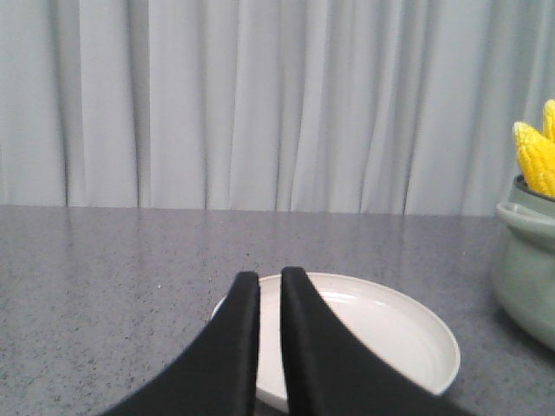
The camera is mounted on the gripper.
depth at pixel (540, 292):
14.3 in
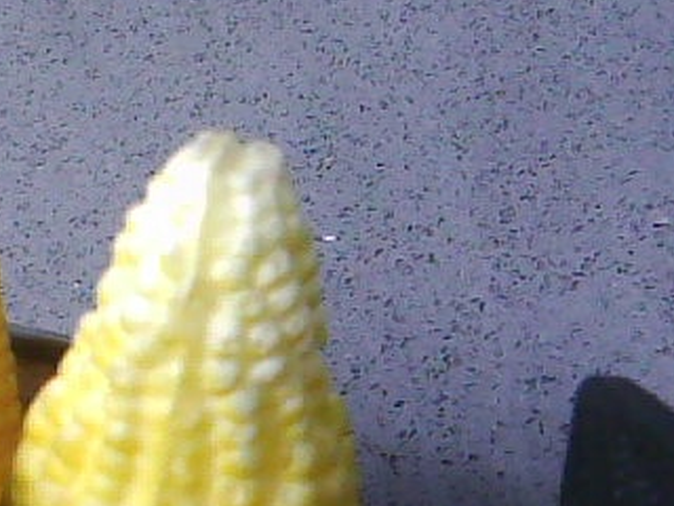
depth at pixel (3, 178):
15.8 in
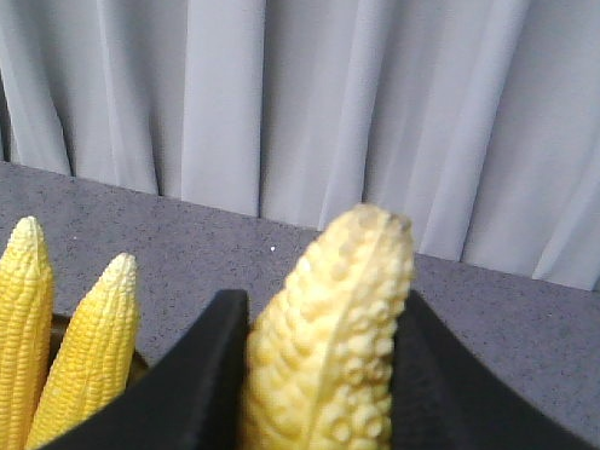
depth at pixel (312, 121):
26.2 in
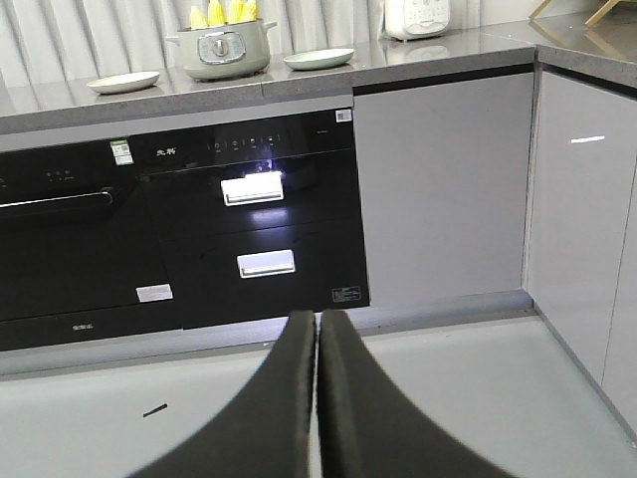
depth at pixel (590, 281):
43.6 in
